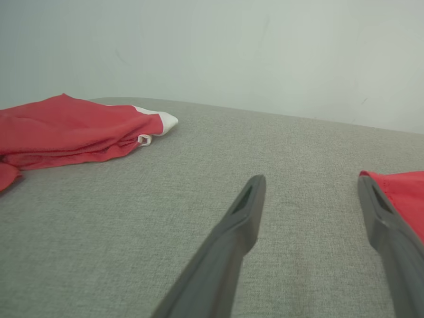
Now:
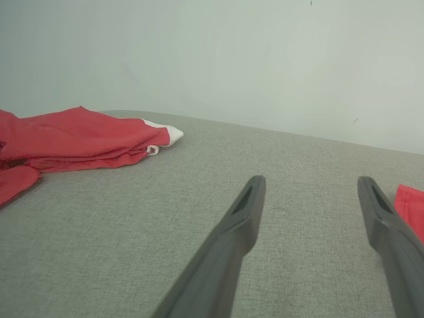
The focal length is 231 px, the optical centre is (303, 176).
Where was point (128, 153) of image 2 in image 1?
[117, 144]
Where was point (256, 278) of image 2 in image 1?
[266, 287]
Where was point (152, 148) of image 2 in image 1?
[143, 137]
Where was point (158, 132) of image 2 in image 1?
[149, 120]
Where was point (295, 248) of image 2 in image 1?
[309, 249]
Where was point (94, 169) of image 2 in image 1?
[80, 163]
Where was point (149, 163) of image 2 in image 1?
[141, 155]
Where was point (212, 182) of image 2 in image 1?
[212, 175]
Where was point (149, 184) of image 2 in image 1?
[141, 179]
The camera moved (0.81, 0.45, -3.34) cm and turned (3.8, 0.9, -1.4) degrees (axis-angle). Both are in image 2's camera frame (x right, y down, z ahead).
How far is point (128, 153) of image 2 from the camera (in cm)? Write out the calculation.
Match in image 1: (117, 144)
Lens distortion: too large to triangulate
Depth by eye ≈ 28.2 cm
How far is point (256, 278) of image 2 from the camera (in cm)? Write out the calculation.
Match in image 1: (266, 287)
Lens distortion: small
Corrected for the turn = (266, 287) rotated by (-3.8, -0.9, 1.4) degrees = (258, 306)
Disparity in y = 306 - 278 = 28 px
Pixels from centre = 306 - 176 = 130 px
Depth = (focal length × move down - pixels from centre × move ahead) / disparity = (231 × 0.45 - 130 × (-3.34)) / 28 = (103.95 - (-434.2)) / 28 = 538.15 / 28 = 19.2 cm
